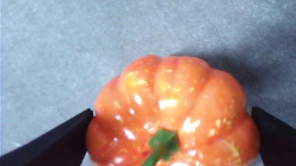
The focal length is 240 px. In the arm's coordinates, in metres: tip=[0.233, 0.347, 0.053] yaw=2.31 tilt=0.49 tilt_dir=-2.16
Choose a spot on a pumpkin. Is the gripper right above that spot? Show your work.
Pumpkin: at (170, 123)
Where the gripper would land: (173, 115)
Gap right in the picture ≈ 0.002 m
Gap up in the picture ≈ 0.001 m
Picture right, in the arm's axes = (cos(yaw), sin(yaw)) = (cos(2.31), sin(2.31)) = (-0.674, 0.739)
Picture up, in the arm's axes = (-sin(yaw), cos(yaw)) = (-0.739, -0.674)
Move = gap right * picture right + gap up * picture up = 0.002 * (-0.674, 0.739) + 0.001 * (-0.739, -0.674) = (-0.002, 0.001) m
Target = tip + move = (0.233, 0.347) + (-0.002, 0.001) = (0.231, 0.348) m
Distance to move = sqrt((-0.002)^2 + 0.001^2) = 0.002 m
Lined up (within 0.02 m)? 0.002 < 0.02, so yes
